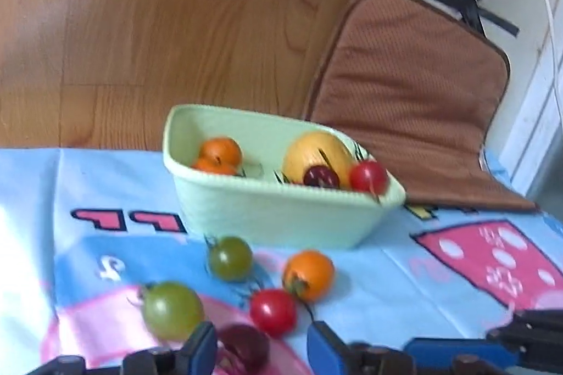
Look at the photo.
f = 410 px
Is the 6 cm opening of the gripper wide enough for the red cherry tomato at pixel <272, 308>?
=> Yes
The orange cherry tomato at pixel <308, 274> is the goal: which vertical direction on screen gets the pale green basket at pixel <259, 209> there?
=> Down
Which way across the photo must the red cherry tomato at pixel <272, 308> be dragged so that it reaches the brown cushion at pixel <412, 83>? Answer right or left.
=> Right
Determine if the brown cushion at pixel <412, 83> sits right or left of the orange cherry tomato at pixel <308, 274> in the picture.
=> Right
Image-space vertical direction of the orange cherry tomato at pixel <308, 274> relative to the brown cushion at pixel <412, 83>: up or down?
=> Down
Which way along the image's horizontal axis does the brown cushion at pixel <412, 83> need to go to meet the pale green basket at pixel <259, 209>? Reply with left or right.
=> Left
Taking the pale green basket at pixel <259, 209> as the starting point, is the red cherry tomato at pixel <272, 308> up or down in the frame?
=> Down
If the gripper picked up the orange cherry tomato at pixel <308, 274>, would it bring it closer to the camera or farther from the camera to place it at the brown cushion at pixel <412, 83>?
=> Farther
